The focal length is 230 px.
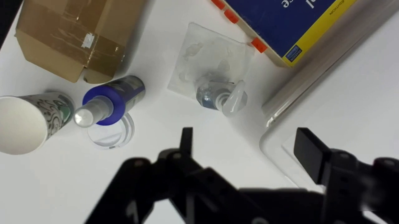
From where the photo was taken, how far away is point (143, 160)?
115 millimetres

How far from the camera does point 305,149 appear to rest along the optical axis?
0.490ft

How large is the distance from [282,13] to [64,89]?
1.261 ft

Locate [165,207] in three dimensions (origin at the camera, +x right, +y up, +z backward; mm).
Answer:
(-74, -194, -470)

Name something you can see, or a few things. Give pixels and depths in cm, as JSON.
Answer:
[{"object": "lidded bin", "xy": [343, 112], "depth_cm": 32.2}, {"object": "blue bottle", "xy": [120, 95], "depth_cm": 28.0}, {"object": "spray bottle", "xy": [218, 97], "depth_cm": 28.0}]

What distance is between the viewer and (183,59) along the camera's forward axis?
1.296ft

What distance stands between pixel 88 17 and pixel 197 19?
0.539ft

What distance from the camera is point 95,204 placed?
46.2 centimetres

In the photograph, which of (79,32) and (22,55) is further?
(22,55)

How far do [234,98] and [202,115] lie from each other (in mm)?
177

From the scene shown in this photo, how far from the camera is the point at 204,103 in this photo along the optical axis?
315 millimetres

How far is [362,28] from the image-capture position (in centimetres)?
31.3

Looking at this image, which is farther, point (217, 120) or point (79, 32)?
point (217, 120)

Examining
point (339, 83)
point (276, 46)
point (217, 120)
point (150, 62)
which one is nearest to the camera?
point (339, 83)

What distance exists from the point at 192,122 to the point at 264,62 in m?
0.171

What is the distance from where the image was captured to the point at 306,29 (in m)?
0.363

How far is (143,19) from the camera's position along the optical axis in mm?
375

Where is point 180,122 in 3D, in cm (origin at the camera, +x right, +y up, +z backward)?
(-3.8, -1.7, -42.4)
